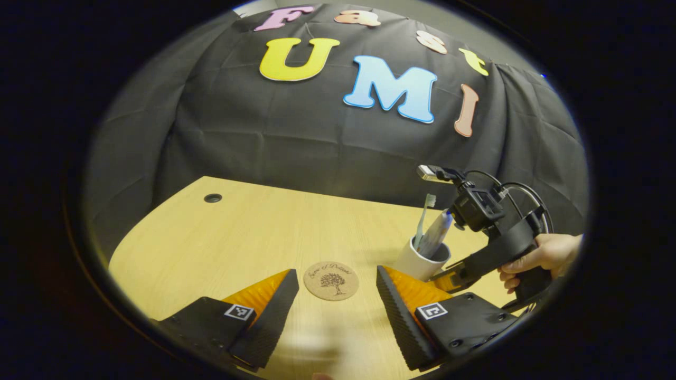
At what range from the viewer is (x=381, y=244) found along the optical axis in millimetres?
368

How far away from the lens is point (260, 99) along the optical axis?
552 millimetres

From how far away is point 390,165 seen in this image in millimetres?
710

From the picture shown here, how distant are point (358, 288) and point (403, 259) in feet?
0.312

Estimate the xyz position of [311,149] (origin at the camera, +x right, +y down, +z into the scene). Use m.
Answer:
(-0.110, -0.206, 0.662)

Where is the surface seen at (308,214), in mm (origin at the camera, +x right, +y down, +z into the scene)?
(-79, 61, 434)

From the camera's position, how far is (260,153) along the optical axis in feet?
2.115

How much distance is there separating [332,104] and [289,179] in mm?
400

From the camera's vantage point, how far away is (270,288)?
98mm

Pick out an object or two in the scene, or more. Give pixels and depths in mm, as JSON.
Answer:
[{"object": "light wooden desk", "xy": [237, 237], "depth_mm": 276}, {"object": "coaster", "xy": [331, 281], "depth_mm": 238}, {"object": "cup", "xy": [420, 261], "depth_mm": 222}]

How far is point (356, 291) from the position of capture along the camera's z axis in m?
0.227

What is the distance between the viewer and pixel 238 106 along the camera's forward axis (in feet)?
1.804

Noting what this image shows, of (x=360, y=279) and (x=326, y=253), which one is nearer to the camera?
(x=360, y=279)

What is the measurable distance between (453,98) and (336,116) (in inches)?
24.07

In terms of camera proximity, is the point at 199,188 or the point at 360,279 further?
the point at 199,188

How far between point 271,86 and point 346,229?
0.695 metres

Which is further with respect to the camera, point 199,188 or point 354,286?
point 199,188

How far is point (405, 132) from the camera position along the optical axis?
2.136 feet
